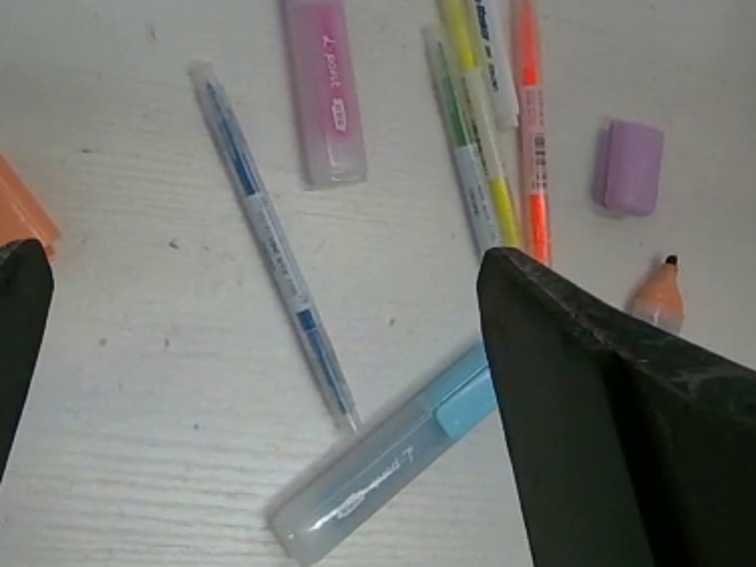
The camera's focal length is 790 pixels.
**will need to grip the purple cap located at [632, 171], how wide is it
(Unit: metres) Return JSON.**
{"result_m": 0.025}

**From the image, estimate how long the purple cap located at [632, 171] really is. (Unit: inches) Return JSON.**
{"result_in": 1.6}

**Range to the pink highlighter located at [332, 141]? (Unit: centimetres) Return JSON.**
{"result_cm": 30.9}

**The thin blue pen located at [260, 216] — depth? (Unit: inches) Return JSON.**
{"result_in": 12.0}

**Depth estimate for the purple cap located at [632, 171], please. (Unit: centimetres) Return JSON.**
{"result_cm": 34.9}

